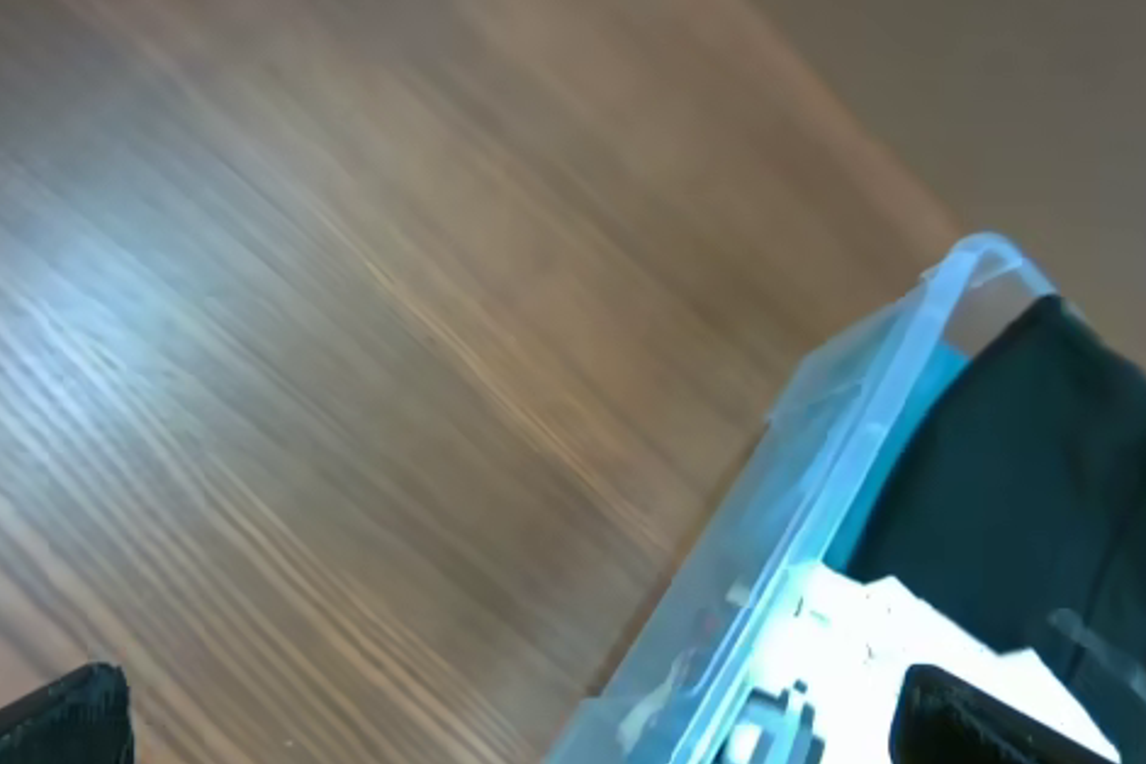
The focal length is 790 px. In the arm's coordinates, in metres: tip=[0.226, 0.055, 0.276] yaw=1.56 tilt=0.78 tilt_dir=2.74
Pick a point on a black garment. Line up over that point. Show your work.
Black garment: pixel (1064, 500)
Where the gripper would land: (288, 649)
Offset right in the image ~ 0.353 m
Offset up in the image ~ 0.073 m
Image right, in the arm's axes = (cos(yaw), sin(yaw)) = (cos(1.56), sin(1.56)) = (0.011, 1.000)
Image up, in the arm's axes = (-sin(yaw), cos(yaw)) = (-1.000, 0.011)
Move = offset right * image right + offset up * image up = 0.353 * (0.011, 1.000) + 0.073 * (-1.000, 0.011) = (-0.069, 0.354) m
New position = tip + move = (0.226, 0.055) + (-0.069, 0.354) = (0.157, 0.409) m
Length of the move = sqrt((-0.069)**2 + 0.354**2) = 0.361 m
Lined up to begin with (within 0.02 m)? 0.361 >= 0.02, so no
